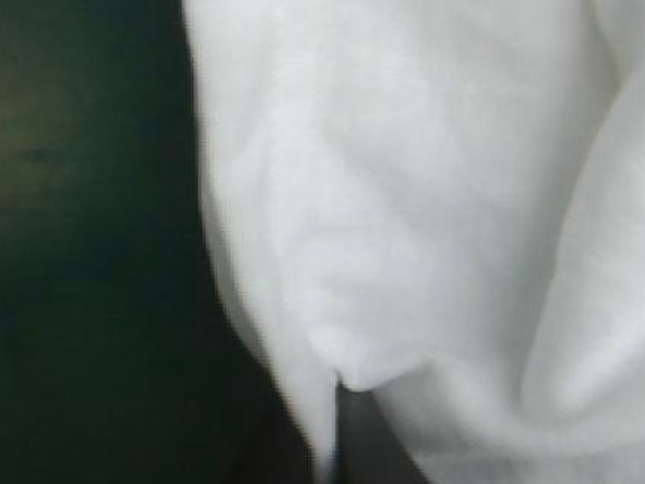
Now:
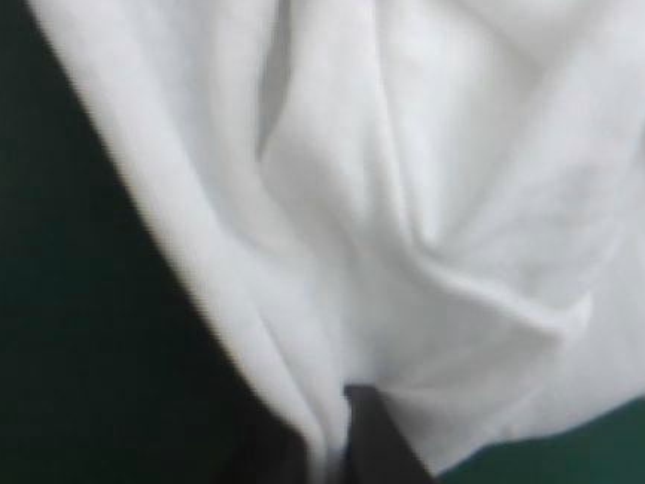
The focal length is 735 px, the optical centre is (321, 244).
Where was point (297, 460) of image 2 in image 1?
on the gripper
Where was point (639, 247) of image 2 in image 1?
out of view
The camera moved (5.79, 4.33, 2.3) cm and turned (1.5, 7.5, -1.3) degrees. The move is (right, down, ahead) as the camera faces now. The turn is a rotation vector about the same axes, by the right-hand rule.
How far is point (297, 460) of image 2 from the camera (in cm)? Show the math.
Same point in image 1: it moves with the camera, so can't triangulate
Depth by eye ≈ 9.2 cm
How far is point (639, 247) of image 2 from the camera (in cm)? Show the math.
Same point in image 1: out of view, so can't triangulate
Depth by eye ≈ 10.6 cm
